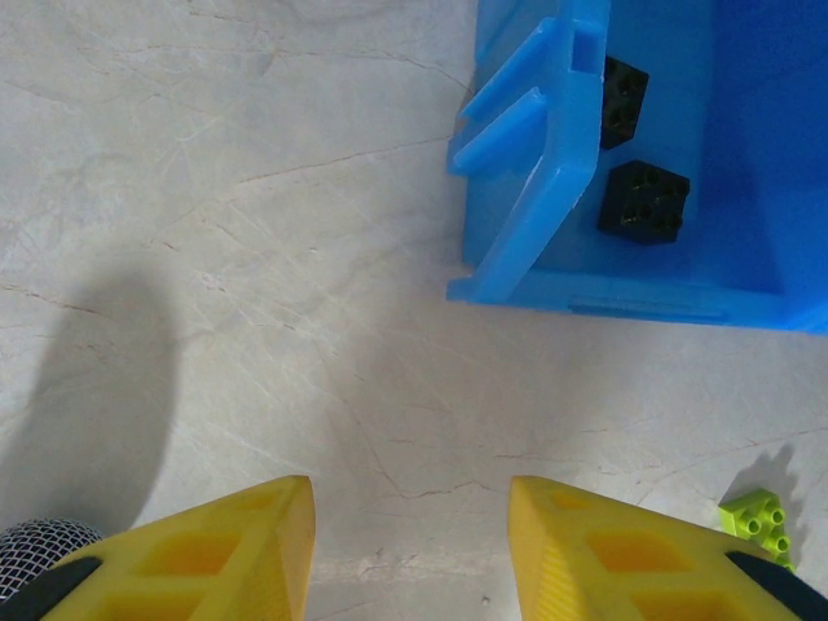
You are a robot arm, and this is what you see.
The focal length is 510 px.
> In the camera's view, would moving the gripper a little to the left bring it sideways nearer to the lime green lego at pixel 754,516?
No.
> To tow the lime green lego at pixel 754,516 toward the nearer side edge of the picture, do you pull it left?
No.
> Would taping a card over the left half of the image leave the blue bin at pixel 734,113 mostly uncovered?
Yes.
